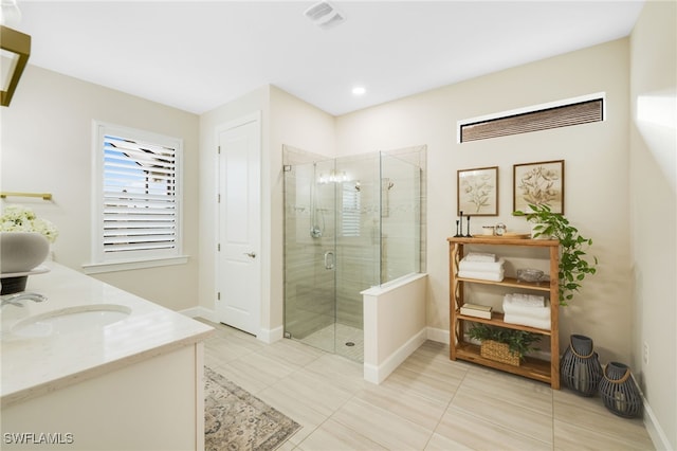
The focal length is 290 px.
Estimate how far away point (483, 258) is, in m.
2.656
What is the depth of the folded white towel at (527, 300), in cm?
241.6
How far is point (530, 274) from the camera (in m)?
2.461
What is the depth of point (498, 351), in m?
2.516
